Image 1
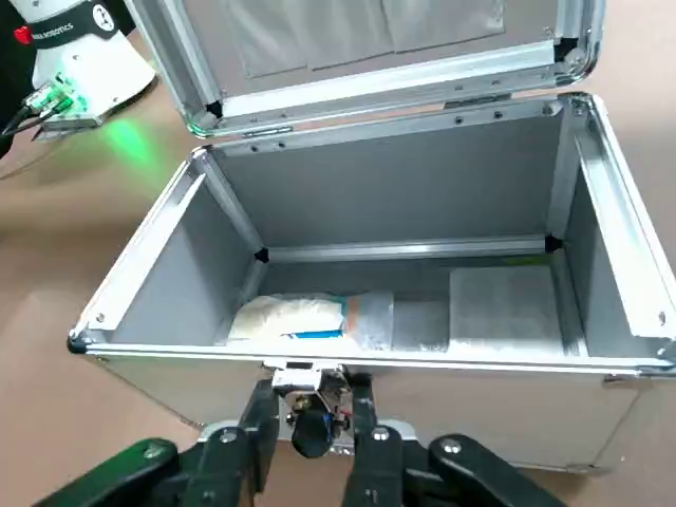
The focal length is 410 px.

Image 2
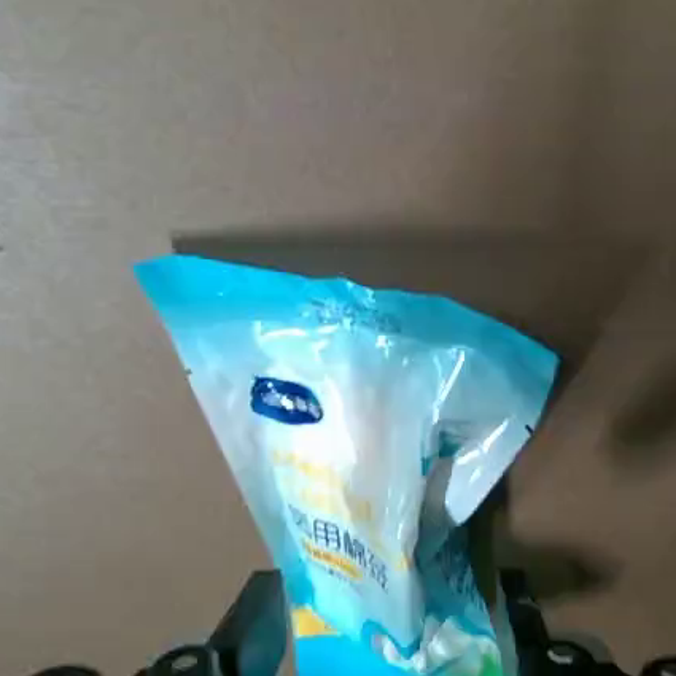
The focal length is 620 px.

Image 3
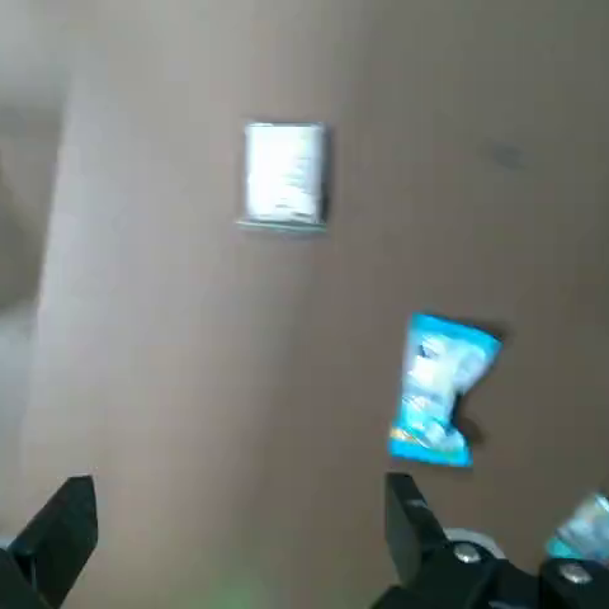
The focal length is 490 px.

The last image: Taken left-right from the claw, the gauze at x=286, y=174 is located 22 millimeters right.
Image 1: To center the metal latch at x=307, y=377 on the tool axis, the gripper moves 2 millimeters left and 13 millimeters up.
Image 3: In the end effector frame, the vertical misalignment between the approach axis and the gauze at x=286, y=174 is 150 millimeters up.
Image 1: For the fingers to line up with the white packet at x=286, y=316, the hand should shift 30 millimeters left.
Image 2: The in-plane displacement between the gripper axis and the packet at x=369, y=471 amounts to 7 millimeters left and 29 millimeters up.
